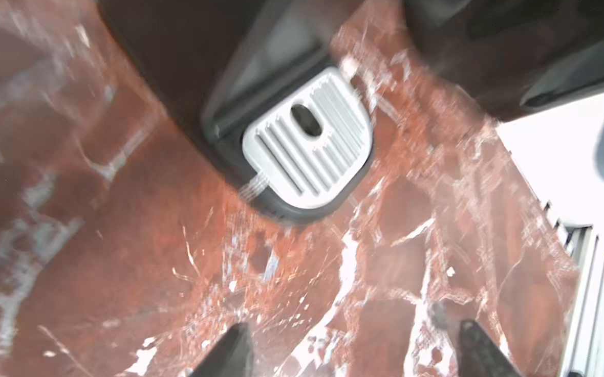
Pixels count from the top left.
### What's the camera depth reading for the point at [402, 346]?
Approx. 271 mm

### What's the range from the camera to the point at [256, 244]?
Approx. 233 mm

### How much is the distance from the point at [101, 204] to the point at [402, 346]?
Approx. 222 mm

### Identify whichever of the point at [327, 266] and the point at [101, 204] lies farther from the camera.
The point at [327, 266]

